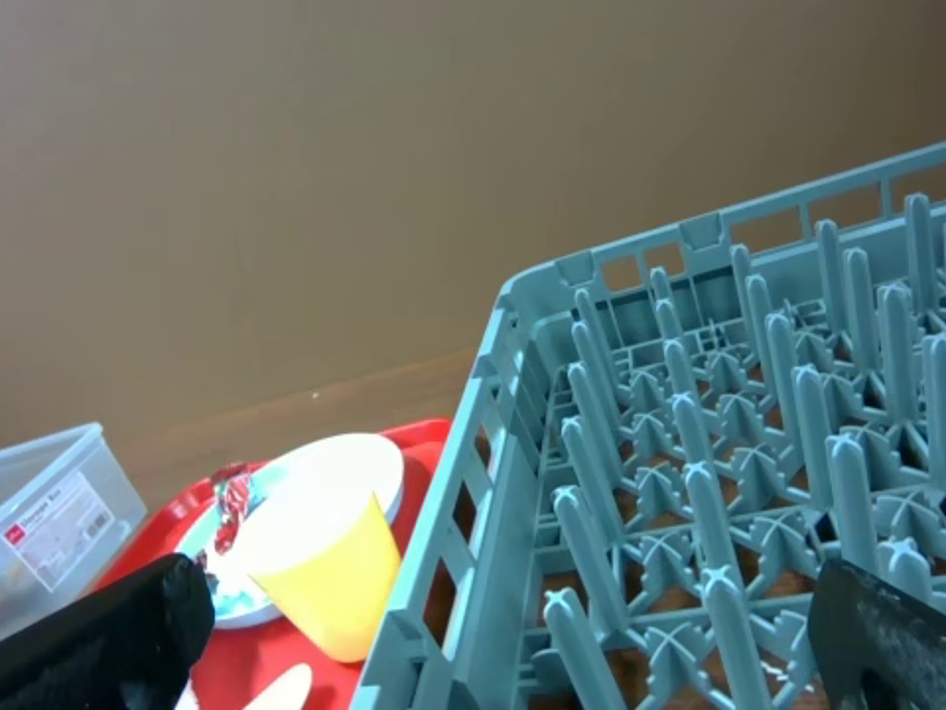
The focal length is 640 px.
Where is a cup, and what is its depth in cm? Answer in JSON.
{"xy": [316, 553], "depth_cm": 29.9}
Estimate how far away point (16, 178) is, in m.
0.65
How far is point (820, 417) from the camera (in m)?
0.28
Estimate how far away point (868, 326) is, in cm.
37.4
